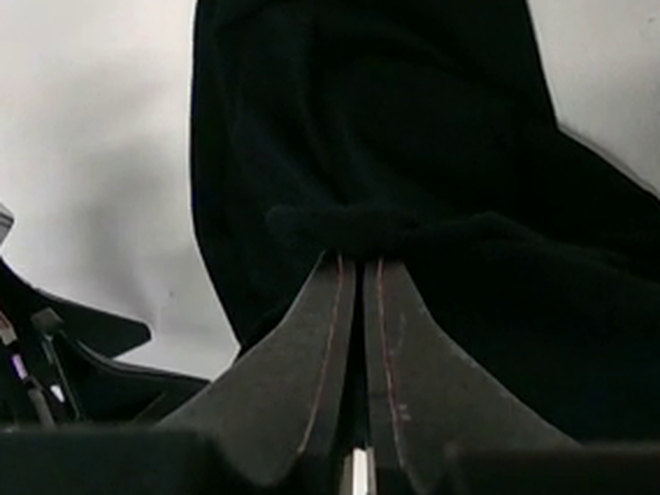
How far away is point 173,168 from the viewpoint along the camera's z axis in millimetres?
572

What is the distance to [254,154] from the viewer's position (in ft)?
1.52

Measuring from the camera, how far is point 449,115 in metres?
0.42

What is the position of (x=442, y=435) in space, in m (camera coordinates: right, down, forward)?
(0.010, 0.016, 0.078)

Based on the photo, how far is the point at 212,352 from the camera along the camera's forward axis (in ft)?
1.92

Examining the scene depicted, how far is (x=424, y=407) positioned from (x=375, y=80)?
0.35 metres

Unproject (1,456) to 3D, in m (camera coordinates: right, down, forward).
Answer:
(-0.012, 0.008, 0.035)

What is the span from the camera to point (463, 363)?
0.10 metres

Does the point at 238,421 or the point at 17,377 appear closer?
the point at 238,421

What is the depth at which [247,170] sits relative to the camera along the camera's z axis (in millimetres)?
480

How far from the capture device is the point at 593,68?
40.1cm

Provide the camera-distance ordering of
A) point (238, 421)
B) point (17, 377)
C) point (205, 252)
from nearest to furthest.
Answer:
1. point (238, 421)
2. point (17, 377)
3. point (205, 252)

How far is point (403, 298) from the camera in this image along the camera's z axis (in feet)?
0.39

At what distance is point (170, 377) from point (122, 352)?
0.10 metres

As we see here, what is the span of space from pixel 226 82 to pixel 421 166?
0.437 feet

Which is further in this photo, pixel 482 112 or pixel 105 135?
pixel 105 135

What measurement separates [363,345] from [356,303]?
1.1 centimetres

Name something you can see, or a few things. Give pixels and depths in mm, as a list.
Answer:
- shirt (366,96): 421 mm
